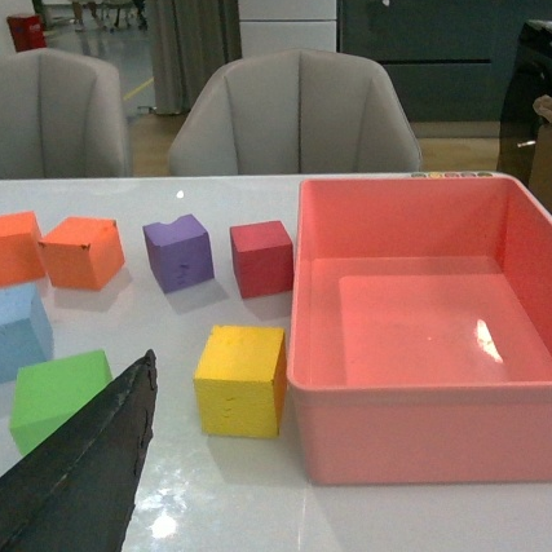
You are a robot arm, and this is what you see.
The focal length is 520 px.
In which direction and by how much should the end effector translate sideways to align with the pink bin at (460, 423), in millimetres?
right: 90 millimetres

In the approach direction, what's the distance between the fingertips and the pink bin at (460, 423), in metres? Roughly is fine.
0.15 metres

